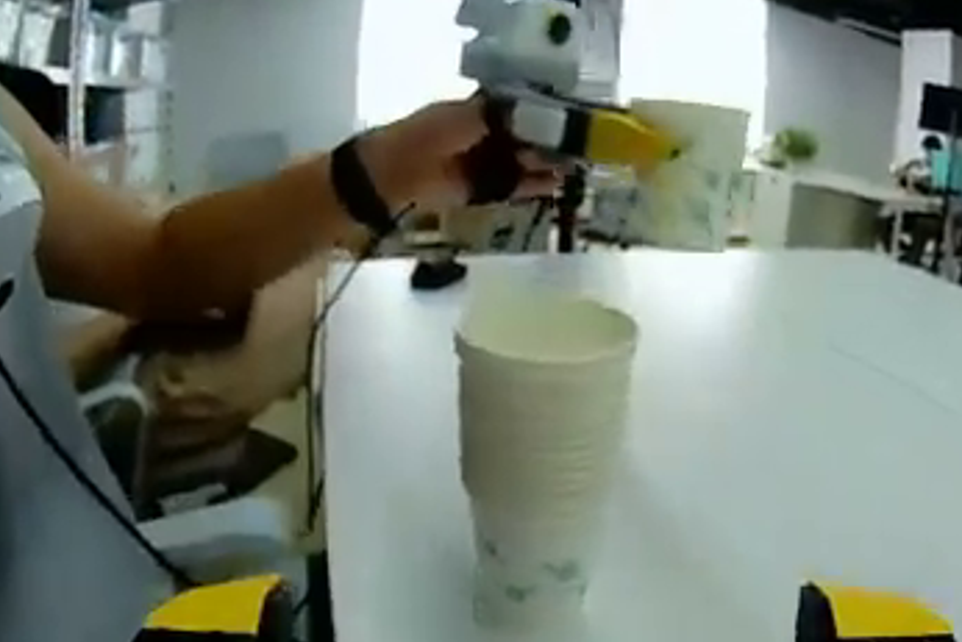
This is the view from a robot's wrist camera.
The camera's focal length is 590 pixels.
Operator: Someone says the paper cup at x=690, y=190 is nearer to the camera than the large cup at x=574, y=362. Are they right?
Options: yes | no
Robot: no
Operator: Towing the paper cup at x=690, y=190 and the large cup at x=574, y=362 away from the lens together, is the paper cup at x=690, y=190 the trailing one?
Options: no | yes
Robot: no
